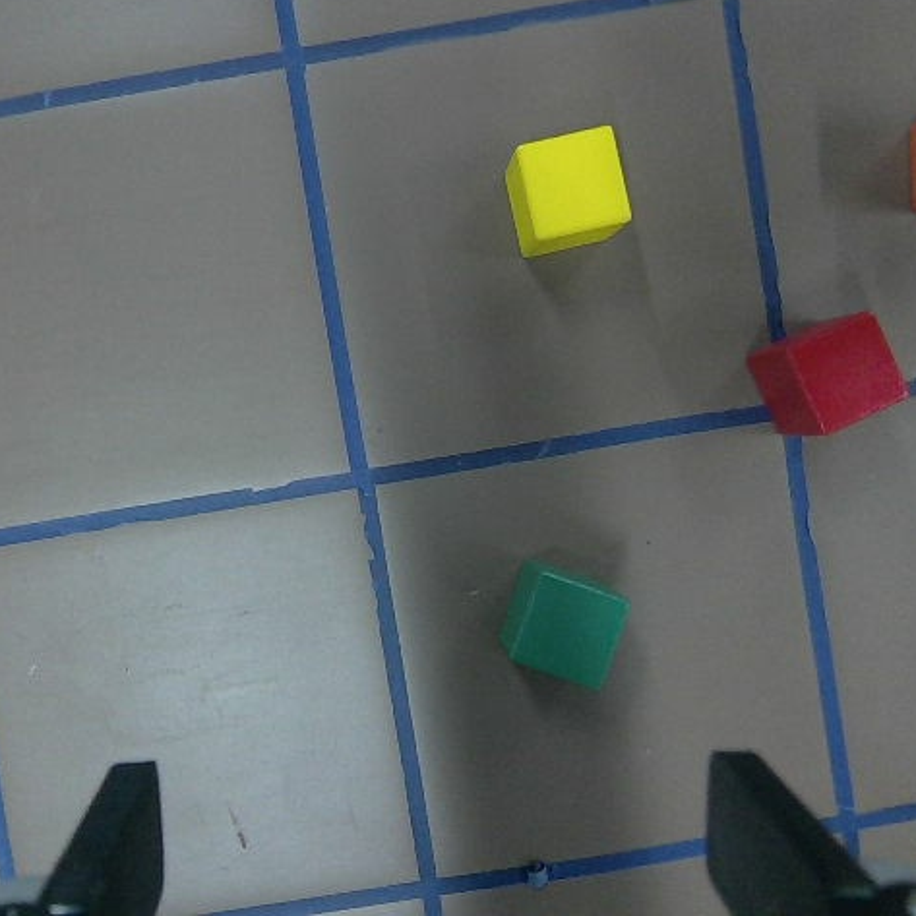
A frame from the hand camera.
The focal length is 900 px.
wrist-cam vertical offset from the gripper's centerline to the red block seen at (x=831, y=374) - Up by 0.064 m.
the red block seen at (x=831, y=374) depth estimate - 0.451 m.
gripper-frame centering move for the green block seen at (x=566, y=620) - Right by 0.091 m; down by 0.060 m.
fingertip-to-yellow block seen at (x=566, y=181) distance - 0.362 m.
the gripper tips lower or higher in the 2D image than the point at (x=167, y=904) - Higher.
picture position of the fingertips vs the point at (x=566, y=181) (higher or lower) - Lower.
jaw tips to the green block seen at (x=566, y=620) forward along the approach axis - 0.291 m.
